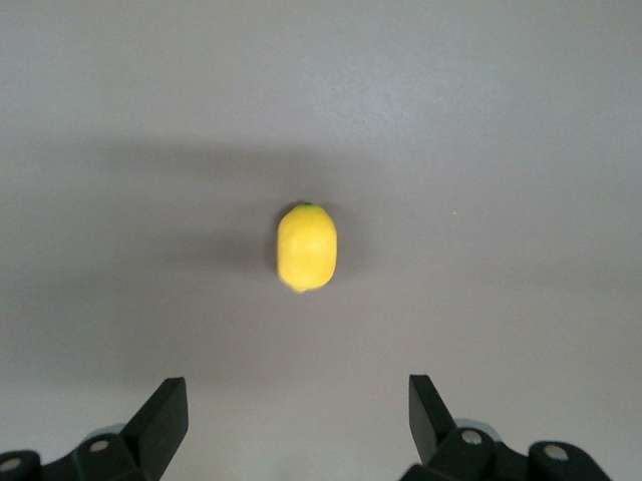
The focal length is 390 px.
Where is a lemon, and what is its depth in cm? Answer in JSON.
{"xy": [308, 248], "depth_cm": 35.9}
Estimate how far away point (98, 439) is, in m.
0.105
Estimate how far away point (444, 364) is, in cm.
46.7
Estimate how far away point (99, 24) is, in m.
0.347
